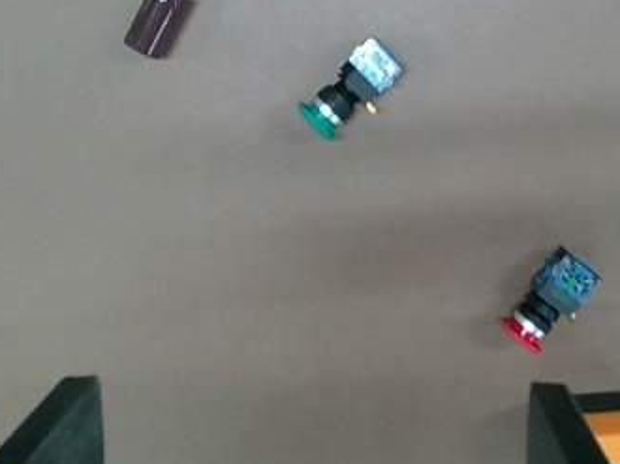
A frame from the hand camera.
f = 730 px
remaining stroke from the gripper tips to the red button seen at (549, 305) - 37.5 centimeters
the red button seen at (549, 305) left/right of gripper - right
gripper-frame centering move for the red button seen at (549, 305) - right: 15.1 centimeters and down: 11.6 centimeters
